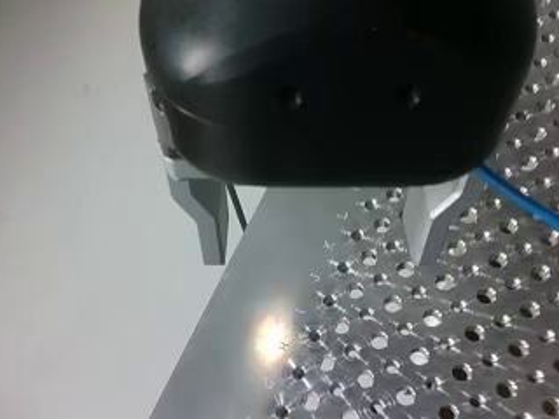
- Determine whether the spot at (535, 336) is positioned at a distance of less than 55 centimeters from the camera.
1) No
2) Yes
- 2) Yes
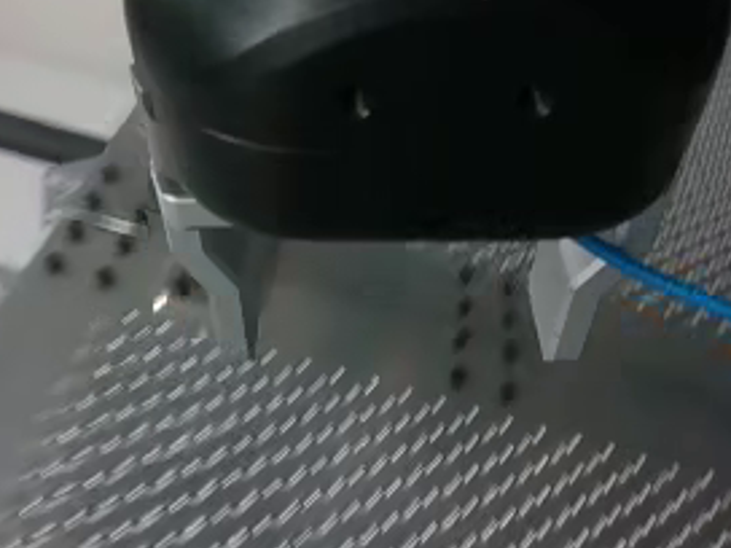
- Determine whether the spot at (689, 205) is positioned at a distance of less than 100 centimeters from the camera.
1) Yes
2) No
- 1) Yes
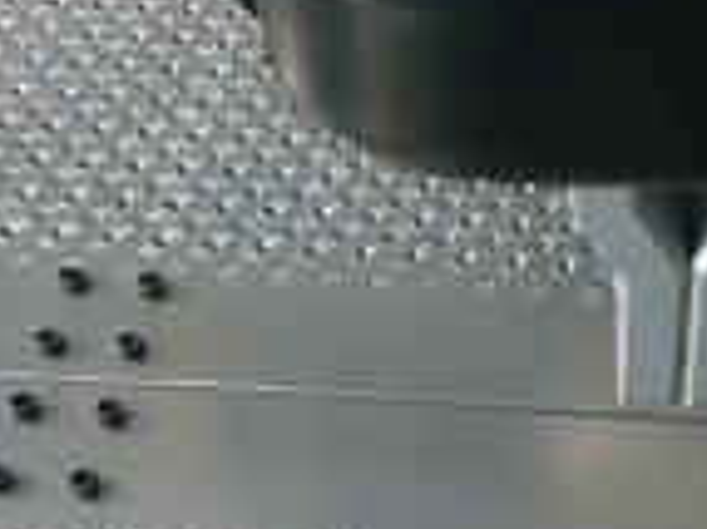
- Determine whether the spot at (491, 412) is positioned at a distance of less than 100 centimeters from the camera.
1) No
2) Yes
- 2) Yes
